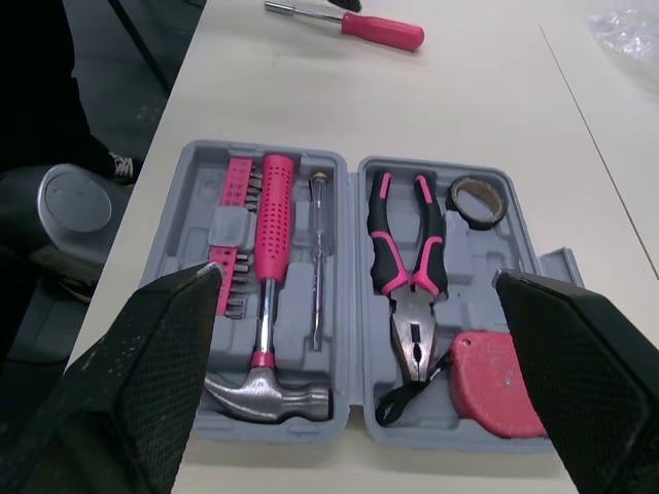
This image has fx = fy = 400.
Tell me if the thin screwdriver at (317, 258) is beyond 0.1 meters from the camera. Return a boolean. True
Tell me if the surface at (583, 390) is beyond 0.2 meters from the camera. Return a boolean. False
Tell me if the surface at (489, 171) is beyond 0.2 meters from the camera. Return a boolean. True
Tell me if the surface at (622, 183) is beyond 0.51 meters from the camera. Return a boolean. False
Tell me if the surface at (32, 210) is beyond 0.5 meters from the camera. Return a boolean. False
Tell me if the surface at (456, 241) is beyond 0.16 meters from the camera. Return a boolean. True
